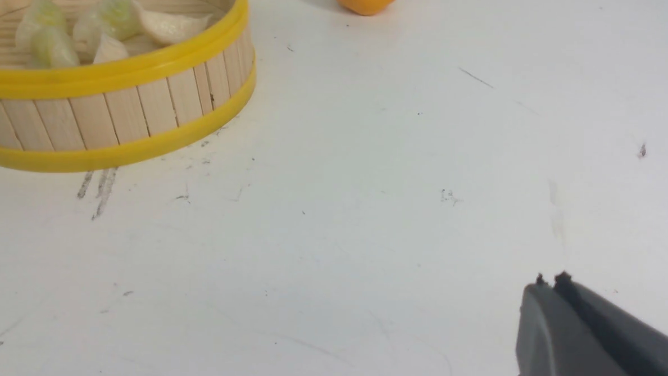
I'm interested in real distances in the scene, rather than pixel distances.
Judging from the image, how far is pixel x=190, y=258 from pixel x=635, y=358?

approx. 231mm

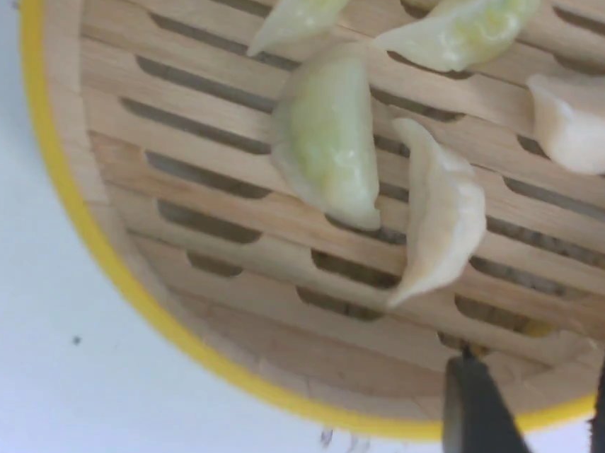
Judging from the image, how far is pixel x=208, y=419 from pixel x=238, y=98?

approx. 124mm

